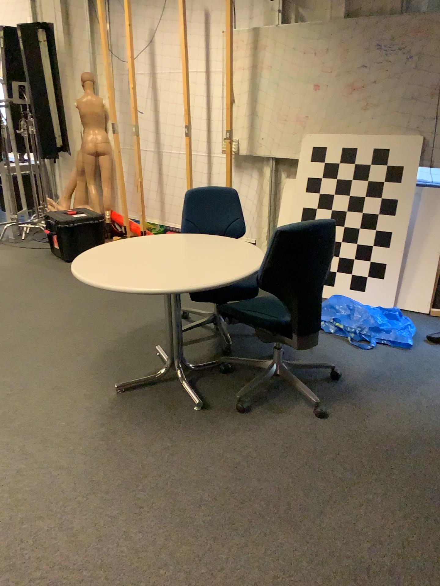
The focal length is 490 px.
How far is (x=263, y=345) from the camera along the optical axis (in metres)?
2.91

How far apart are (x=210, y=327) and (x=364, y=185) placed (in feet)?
5.25

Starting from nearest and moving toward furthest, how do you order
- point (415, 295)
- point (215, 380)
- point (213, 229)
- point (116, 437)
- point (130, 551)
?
point (130, 551) < point (116, 437) < point (215, 380) < point (213, 229) < point (415, 295)

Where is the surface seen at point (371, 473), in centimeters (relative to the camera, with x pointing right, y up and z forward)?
(64, -79, 206)

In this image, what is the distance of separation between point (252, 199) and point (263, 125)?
69 centimetres

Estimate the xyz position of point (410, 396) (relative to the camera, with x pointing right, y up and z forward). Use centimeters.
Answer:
(102, -58, 260)

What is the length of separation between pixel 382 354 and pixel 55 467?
2.01 meters

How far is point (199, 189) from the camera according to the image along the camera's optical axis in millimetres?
3283

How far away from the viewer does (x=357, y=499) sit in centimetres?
192

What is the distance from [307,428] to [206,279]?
886 millimetres

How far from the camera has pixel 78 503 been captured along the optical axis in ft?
6.24

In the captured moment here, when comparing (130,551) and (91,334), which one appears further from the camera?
(91,334)

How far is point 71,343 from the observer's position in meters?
3.18

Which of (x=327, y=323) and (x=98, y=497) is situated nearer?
(x=98, y=497)

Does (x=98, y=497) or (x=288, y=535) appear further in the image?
(x=98, y=497)

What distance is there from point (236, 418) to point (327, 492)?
61 cm

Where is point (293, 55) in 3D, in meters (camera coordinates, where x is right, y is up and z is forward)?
(0.59, 1.84, 3.87)

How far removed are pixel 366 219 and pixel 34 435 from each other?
2.73 metres

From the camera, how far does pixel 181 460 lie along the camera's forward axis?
2137 millimetres

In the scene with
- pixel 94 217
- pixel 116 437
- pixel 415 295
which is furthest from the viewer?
pixel 94 217

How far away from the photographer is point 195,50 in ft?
15.1

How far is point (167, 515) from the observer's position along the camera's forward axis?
6.07 feet

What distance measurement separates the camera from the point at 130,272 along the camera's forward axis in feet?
7.39
